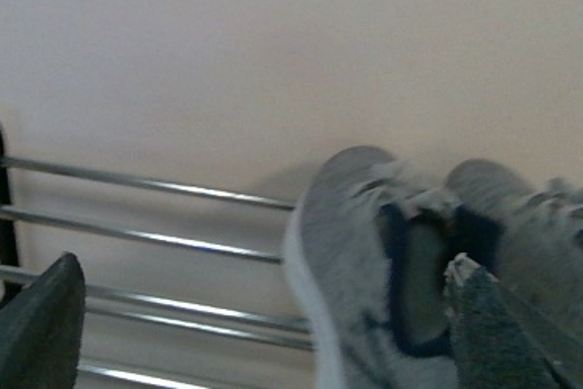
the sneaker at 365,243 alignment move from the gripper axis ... 8cm right; 14cm down
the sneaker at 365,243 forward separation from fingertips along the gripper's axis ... 18cm
